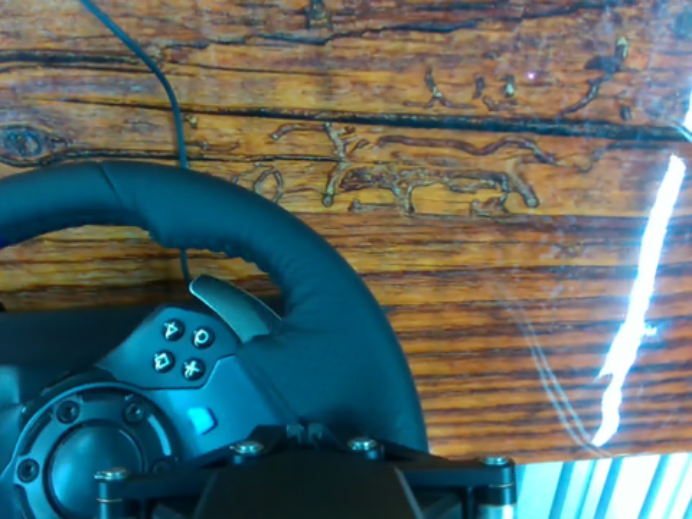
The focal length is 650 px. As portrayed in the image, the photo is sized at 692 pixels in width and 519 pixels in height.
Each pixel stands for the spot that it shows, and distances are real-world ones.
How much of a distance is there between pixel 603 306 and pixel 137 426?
12.97 inches

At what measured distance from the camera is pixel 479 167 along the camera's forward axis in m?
0.40

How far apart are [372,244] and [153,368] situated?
18.0cm

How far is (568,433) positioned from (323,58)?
0.35 m

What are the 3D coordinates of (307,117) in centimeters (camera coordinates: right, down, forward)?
(-2.2, -8.1, 37.4)

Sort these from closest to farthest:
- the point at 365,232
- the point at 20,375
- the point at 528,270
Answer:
the point at 20,375, the point at 365,232, the point at 528,270

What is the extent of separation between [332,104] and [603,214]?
0.621 feet

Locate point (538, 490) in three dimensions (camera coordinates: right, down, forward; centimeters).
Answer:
(16.0, 19.3, 55.2)

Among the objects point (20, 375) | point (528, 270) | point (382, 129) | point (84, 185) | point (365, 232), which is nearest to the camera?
point (84, 185)

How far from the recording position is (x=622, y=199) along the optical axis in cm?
42.2

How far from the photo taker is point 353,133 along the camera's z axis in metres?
0.38

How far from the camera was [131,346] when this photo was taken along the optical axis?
0.938 feet

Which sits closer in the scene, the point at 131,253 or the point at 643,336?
the point at 131,253

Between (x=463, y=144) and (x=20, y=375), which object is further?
(x=463, y=144)

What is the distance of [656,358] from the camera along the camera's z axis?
1.613 feet

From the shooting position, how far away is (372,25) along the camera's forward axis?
35.3 centimetres

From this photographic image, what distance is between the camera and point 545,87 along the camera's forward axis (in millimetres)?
381

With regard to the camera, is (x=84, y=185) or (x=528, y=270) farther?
(x=528, y=270)

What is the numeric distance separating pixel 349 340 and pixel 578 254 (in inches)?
8.88

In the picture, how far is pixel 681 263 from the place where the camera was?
17.77 inches

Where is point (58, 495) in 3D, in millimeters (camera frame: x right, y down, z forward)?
(-121, 99, 267)

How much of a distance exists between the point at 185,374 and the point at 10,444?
7.8 cm

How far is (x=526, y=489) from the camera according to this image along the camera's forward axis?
55.0cm
